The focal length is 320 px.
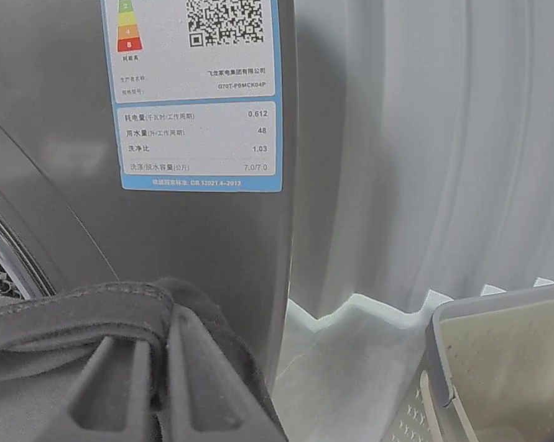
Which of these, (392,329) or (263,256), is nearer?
(263,256)

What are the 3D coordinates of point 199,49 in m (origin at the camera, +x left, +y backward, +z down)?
(0.025, -0.103, -0.061)

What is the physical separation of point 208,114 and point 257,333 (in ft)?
0.376

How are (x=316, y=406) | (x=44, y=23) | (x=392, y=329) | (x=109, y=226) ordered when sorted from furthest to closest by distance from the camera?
1. (x=392, y=329)
2. (x=316, y=406)
3. (x=109, y=226)
4. (x=44, y=23)

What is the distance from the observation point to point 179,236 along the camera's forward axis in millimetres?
142

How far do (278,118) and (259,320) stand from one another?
10.0 centimetres

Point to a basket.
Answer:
[424, 431]

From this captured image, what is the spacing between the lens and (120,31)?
0.316 ft

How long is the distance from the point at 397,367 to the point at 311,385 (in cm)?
20.6

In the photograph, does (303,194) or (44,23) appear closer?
(44,23)

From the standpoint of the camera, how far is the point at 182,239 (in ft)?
0.468

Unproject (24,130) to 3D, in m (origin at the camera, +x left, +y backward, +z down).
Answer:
(0.116, -0.115, -0.038)

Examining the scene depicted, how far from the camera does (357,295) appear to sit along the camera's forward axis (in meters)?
0.972

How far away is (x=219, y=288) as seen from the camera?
0.158m

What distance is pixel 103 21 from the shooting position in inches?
3.67

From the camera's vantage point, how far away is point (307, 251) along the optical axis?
32.17 inches

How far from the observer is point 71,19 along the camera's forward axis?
0.298ft
